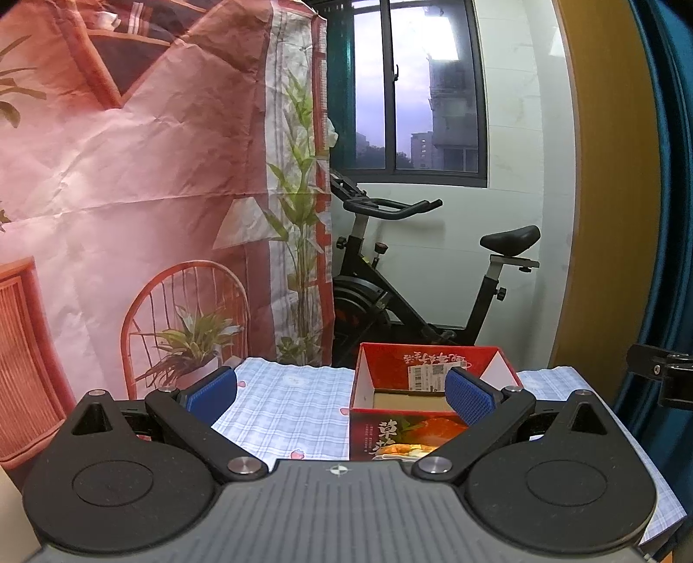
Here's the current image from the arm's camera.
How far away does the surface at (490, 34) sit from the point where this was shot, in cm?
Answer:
107
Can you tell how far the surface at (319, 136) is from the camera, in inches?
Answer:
43
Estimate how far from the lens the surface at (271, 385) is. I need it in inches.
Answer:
29
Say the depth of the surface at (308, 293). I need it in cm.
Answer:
116
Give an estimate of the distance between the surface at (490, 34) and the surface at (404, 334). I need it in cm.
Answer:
155
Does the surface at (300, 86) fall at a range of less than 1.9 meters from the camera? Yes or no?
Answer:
Yes
